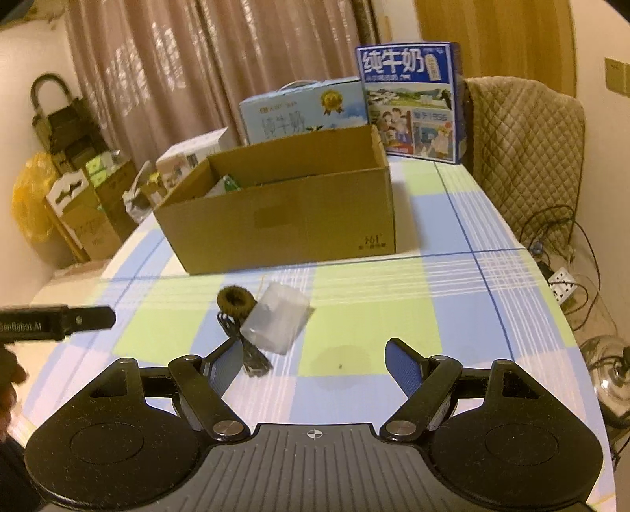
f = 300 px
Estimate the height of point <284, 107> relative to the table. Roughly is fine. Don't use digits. one hundred seventy-two millimetres
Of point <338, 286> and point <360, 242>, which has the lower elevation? point <338, 286>
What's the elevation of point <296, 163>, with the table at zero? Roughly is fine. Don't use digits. seventy-five millimetres
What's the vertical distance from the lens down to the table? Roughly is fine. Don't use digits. two hundred sixty-three millimetres
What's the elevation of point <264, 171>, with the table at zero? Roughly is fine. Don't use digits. seventy-one millimetres
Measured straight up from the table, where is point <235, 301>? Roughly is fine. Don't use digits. twenty-eight millimetres
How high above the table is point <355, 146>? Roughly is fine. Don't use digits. ninety-three millimetres
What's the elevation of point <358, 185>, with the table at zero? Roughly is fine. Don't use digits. one hundred eleven millimetres
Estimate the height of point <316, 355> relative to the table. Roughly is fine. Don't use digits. zero millimetres
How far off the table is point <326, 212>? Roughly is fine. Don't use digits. seventy-nine millimetres
